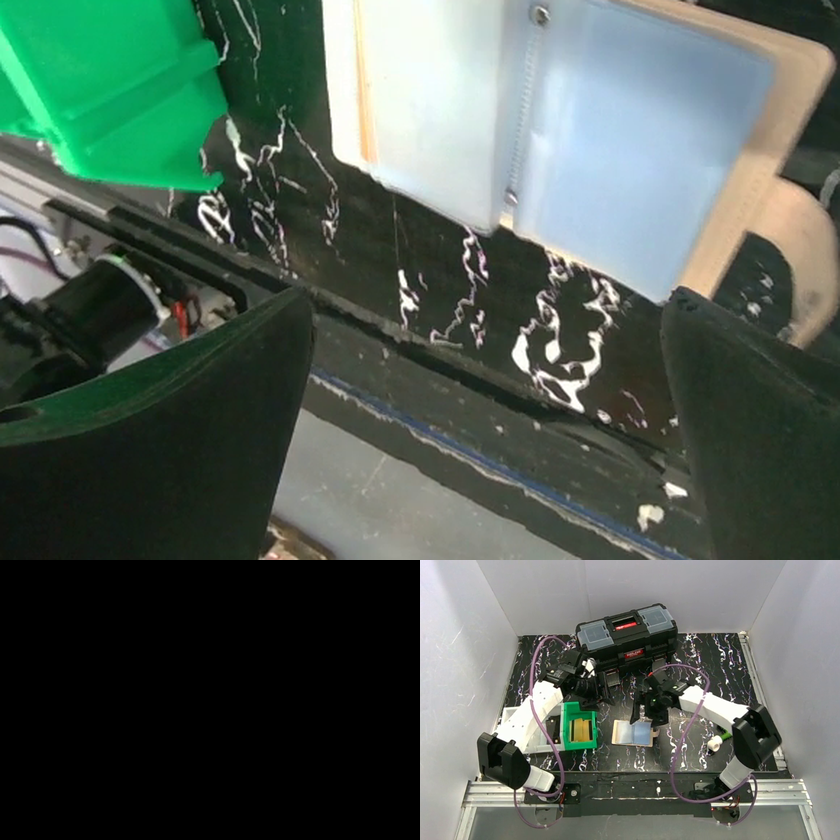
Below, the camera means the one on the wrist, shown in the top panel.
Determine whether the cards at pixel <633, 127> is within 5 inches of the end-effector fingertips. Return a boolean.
True
